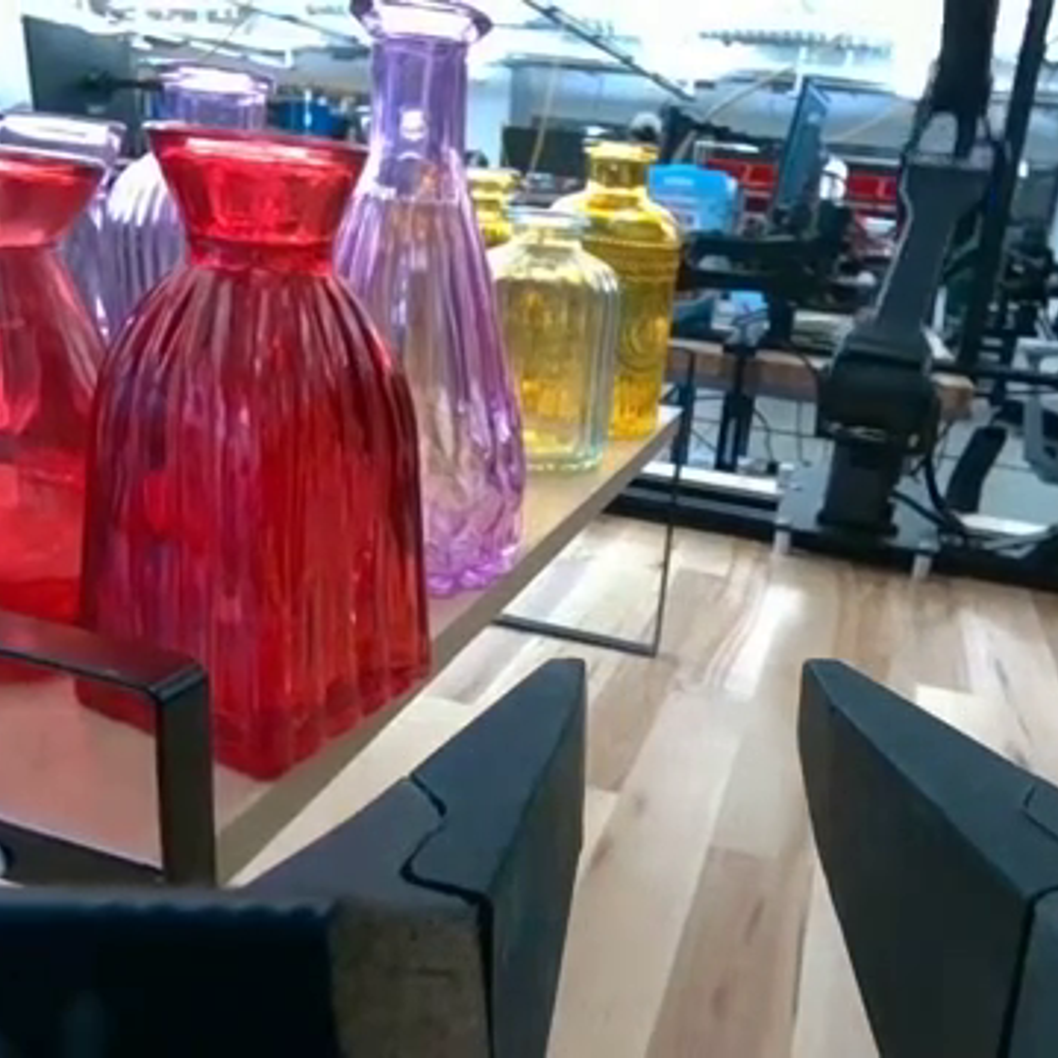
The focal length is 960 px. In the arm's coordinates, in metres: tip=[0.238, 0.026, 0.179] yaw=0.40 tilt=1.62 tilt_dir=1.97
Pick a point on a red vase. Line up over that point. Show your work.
Red vase: at (251, 509)
Where the gripper would land: below the image
Offset right in the image ≈ -0.075 m
Offset up in the image ≈ 0.062 m
Image right, in the arm's axes = (cos(yaw), sin(yaw)) = (cos(0.40), sin(0.40)) = (0.921, 0.389)
Image up, in the arm's axes = (-sin(yaw), cos(yaw)) = (-0.389, 0.921)
Move = offset right · image right + offset up · image up = -0.075 · (0.921, 0.389) + 0.062 · (-0.389, 0.921) = (-0.093, 0.028) m
Goal = tip + move = (0.238, 0.026) + (-0.093, 0.028) = (0.145, 0.054) m
Length of the move = √((-0.093)² + 0.028²) = 0.097 m
Already lined up (within 0.02 m)? 0.097 ≥ 0.02, so no
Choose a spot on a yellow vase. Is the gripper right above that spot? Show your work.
Yellow vase: at (630, 236)
Where the gripper would land: below the image
Offset right in the image ≈ -0.011 m
Offset up in the image ≈ 0.322 m
Image right, in the arm's axes = (cos(yaw), sin(yaw)) = (cos(0.40), sin(0.40)) = (0.921, 0.389)
Image up, in the arm's axes = (-sin(yaw), cos(yaw)) = (-0.389, 0.921)
Move = offset right · image right + offset up · image up = -0.011 · (0.921, 0.389) + 0.322 · (-0.389, 0.921) = (-0.135, 0.292) m
Goal = tip + move = (0.238, 0.026) + (-0.135, 0.292) = (0.103, 0.318) m
Length of the move = √((-0.135)² + 0.292²) = 0.322 m
Lined up (within 0.02 m)? 0.322 ≥ 0.02, so no
